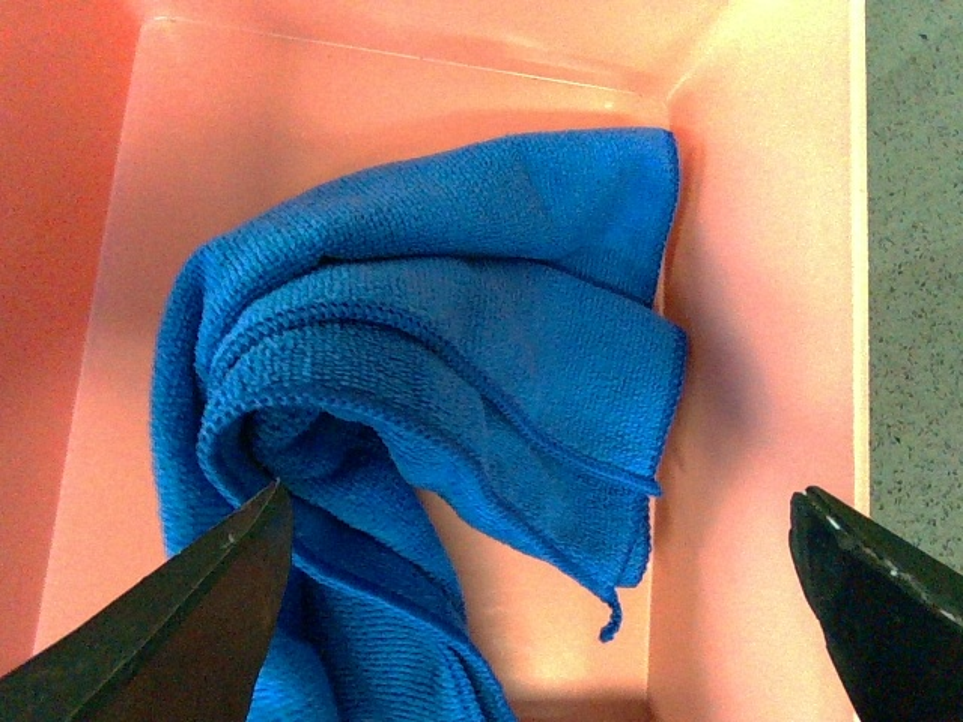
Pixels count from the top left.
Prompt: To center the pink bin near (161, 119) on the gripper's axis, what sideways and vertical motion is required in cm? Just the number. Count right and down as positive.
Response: (-14.0, -3.6)

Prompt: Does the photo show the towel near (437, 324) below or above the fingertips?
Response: above

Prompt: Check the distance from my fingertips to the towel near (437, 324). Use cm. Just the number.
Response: 8.0

